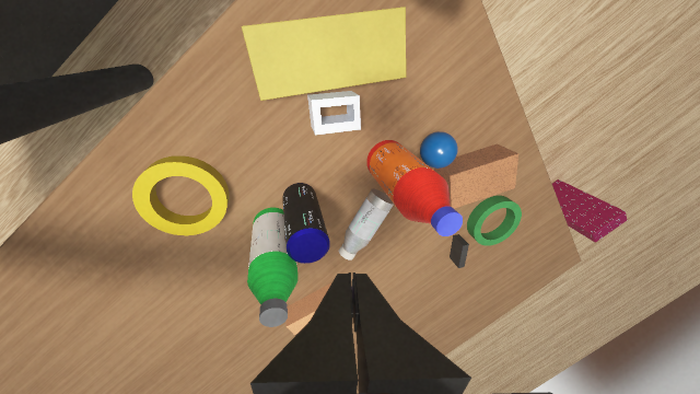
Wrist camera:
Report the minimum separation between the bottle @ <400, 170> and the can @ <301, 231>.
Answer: approximately 9.3 cm
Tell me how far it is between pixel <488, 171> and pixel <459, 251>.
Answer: approximately 18.4 cm
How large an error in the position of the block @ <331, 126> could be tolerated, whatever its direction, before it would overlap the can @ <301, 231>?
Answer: approximately 8.8 cm
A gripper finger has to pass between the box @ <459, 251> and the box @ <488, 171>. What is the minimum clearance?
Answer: approximately 10.9 cm
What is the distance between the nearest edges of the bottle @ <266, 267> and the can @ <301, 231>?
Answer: approximately 0.8 cm
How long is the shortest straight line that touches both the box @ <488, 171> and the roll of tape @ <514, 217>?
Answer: approximately 4.5 cm
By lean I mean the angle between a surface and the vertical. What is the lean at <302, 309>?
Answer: approximately 0°
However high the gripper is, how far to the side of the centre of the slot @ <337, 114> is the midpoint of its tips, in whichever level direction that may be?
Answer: approximately 5.2 cm
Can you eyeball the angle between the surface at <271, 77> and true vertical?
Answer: approximately 90°
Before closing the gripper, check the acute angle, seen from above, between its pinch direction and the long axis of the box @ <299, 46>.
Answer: approximately 9°
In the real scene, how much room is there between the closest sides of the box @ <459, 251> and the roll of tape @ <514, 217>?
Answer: approximately 1.9 cm
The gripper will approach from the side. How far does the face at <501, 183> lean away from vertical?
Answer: approximately 90°
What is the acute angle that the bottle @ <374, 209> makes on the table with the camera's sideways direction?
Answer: approximately 60°
